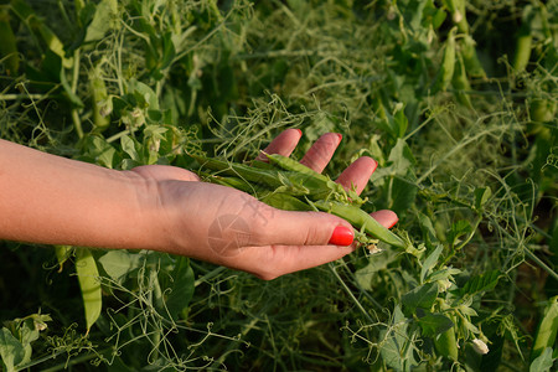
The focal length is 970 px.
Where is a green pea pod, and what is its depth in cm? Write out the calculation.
Pixel: (313, 179)
Edges: (264, 153), (361, 203)
Apparent span = sqrt((361 - 264)**2 + (203 - 153)**2) = 109 px
Physical span ~ 7.7 cm
Distance from the camera = focal length * physical span / apparent span = 970 * 7.7 / 109 = 68.5 cm
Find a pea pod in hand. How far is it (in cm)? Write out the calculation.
Pixel: (360, 221)
Edges: (316, 201), (404, 244)
Apparent span = sqrt((404 - 316)**2 + (244 - 201)**2) = 98 px
Physical span ~ 6.7 cm
Distance from the camera = focal length * physical span / apparent span = 970 * 6.7 / 98 = 66.3 cm
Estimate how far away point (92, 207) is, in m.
0.622
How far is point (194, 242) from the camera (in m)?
0.639
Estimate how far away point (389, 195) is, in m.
0.783
